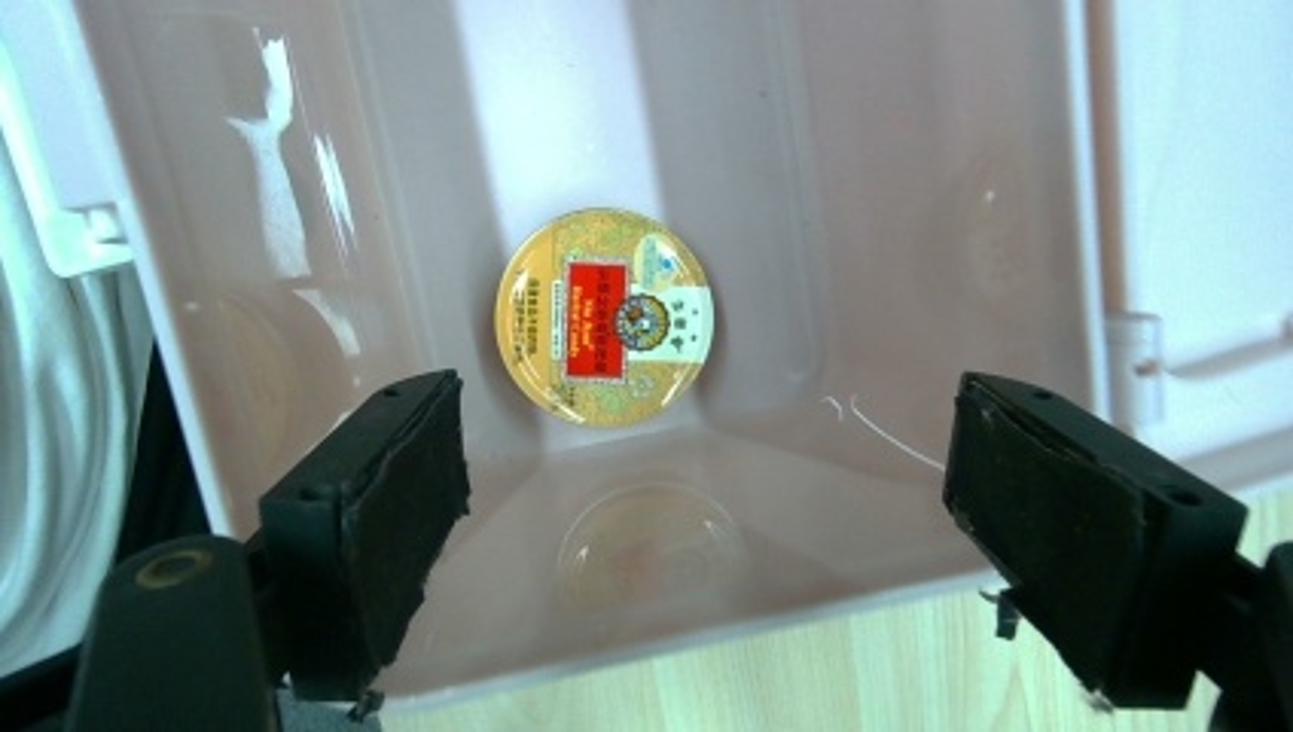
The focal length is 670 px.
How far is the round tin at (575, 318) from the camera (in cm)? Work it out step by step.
Physical size ~ 6.9 cm
Endpoints: (495, 318), (712, 318)
Size in pixels = 712 - 495 = 217 px
Depth = focal length * physical size / size in pixels = 670 * 6.9 / 217 = 21.3 cm
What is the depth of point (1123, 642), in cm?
6.0
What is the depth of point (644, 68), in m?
0.224
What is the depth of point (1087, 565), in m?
0.064
